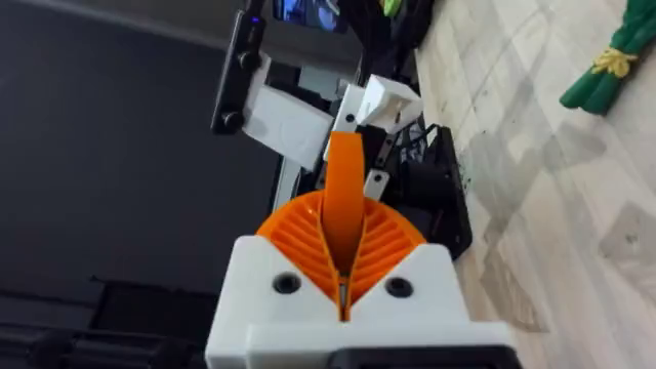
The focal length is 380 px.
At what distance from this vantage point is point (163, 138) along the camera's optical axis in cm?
250.3

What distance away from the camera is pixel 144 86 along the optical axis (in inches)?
107.33

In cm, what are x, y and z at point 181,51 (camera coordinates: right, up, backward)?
(-121.1, 102.4, -302.7)

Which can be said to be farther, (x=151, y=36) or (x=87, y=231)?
(x=151, y=36)

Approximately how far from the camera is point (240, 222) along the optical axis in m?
2.300

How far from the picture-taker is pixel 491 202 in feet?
1.351

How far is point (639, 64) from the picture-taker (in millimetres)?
267

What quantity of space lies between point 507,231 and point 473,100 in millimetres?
202

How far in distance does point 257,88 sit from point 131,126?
2481mm

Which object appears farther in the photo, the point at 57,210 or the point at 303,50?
the point at 303,50

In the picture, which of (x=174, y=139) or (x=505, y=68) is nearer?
(x=505, y=68)

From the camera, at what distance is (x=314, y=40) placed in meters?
3.231

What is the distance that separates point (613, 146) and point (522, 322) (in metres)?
0.165

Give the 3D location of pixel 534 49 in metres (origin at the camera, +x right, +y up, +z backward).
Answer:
(0.211, 0.134, -0.391)

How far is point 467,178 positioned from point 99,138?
254.3cm

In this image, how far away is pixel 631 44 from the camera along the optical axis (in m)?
0.256

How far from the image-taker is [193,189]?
234.1cm
